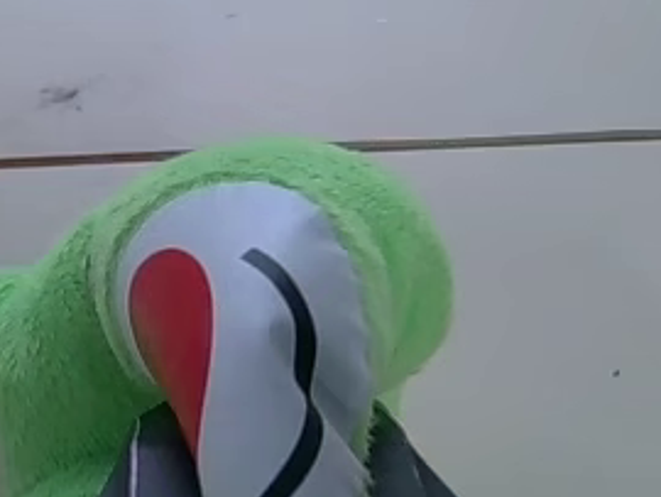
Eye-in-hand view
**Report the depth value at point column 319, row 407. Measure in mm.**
71 mm

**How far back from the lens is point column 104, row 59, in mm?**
172 mm

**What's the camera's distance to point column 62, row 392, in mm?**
105 mm

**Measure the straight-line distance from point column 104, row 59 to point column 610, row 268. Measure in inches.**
3.6 in

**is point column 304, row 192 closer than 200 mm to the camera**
yes

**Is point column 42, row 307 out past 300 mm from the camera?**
no

